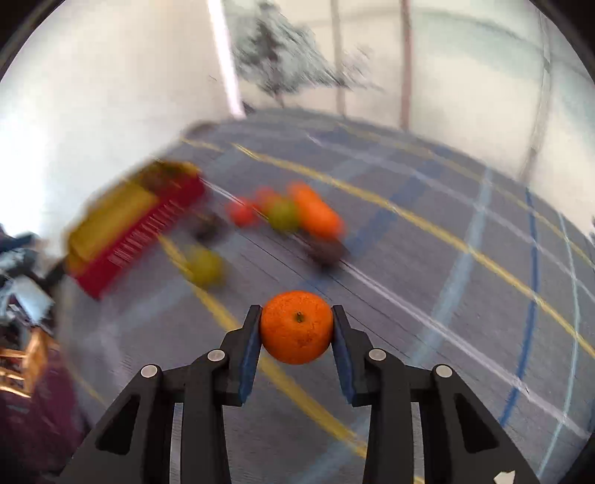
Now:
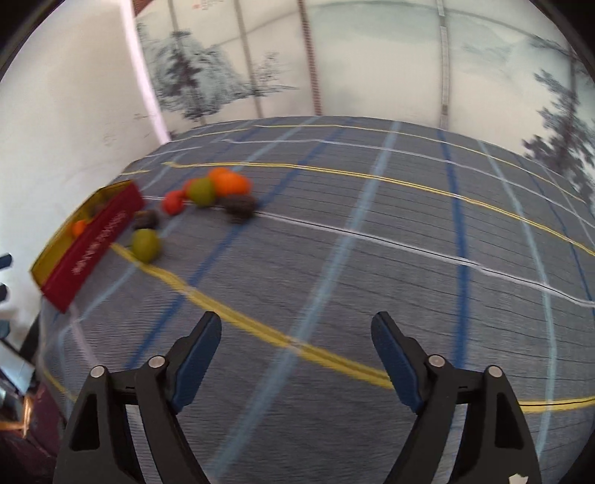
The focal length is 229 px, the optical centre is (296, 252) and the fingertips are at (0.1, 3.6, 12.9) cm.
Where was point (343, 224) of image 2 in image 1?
[430, 310]
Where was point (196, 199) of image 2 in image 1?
[272, 218]
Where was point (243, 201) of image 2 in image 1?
[330, 244]
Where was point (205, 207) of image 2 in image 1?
[280, 230]
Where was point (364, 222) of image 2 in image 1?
[450, 314]
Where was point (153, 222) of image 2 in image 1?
[216, 228]
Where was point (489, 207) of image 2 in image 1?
[556, 315]
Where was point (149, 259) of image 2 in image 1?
[207, 284]
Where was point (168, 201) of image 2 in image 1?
[236, 204]
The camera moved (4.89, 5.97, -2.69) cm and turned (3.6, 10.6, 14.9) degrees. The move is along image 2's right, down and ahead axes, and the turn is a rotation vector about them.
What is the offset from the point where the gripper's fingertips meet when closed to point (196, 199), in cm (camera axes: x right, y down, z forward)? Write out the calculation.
Match in image 1: (272, 218)
Lens distortion: too large to triangulate
Estimated depth ≈ 25.3 cm
Right of the camera ≈ -12.2 cm
Down from the camera ≈ -6.4 cm
From the fingertips = (right, down, depth) − fingertips = (-12.2, -6.4, 25.3) − (0.1, 3.6, 12.9) = (-12.3, -10.0, 12.4) cm
Between the fingers? no
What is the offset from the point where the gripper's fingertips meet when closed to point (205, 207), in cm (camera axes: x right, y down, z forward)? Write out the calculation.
Match in image 1: (280, 230)
Lens distortion: too large to triangulate
Estimated depth ≈ 26.7 cm
Right of the camera ≈ -11.5 cm
Down from the camera ≈ -5.7 cm
From the fingertips = (right, down, depth) − fingertips = (-11.5, -5.7, 26.7) − (0.1, 3.6, 12.9) = (-11.6, -9.3, 13.8) cm
Between the fingers? no
